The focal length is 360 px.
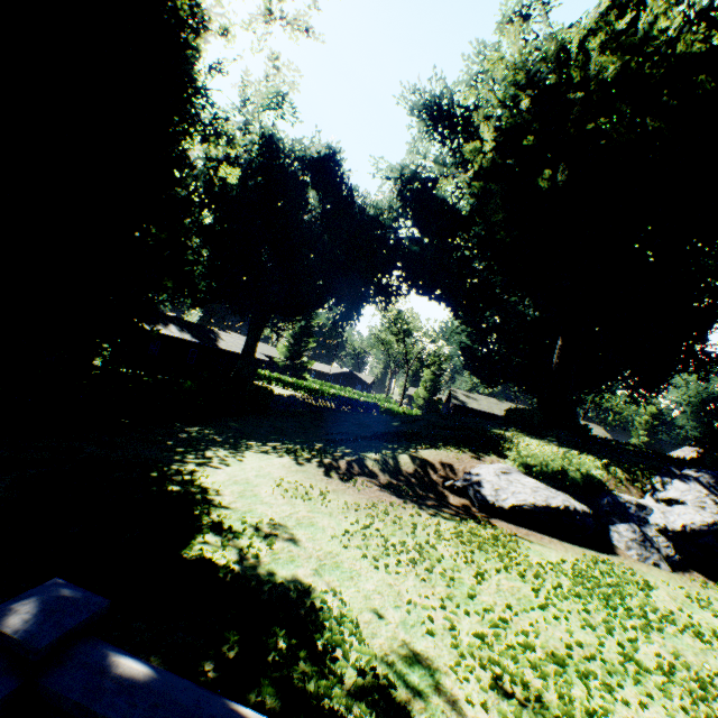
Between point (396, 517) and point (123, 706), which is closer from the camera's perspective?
point (123, 706)

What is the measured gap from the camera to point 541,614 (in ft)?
19.0

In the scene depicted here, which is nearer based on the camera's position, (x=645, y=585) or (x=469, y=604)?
(x=469, y=604)

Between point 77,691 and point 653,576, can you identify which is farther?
point 653,576

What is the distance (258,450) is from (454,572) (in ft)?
25.8

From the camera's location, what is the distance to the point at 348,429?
21.9m

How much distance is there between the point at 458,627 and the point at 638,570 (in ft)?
25.2

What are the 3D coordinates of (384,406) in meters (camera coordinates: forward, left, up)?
(45.12, -3.17, -5.99)

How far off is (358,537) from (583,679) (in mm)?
3723

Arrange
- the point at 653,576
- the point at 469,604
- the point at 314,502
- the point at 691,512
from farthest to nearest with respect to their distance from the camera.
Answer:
the point at 691,512 > the point at 653,576 > the point at 314,502 > the point at 469,604

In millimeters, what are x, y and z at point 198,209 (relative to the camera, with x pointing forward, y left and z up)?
(33844, 15177, 14119)

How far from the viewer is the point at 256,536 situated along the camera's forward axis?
19.3 ft

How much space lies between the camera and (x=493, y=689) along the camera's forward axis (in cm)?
388

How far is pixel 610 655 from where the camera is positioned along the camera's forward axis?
16.9ft

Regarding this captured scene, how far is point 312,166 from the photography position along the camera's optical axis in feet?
108

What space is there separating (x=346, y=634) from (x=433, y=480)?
8.61 meters

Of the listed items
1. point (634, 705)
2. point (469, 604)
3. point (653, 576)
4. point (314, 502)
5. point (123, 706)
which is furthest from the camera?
point (653, 576)

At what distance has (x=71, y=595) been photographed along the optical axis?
2.21m

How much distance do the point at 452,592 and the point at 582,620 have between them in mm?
2309

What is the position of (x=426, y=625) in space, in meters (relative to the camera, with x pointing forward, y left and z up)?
(4.71, -0.89, -3.50)

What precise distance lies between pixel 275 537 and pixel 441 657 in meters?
3.03

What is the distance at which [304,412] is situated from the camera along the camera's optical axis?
95.2 feet

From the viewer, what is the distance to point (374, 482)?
1102 cm
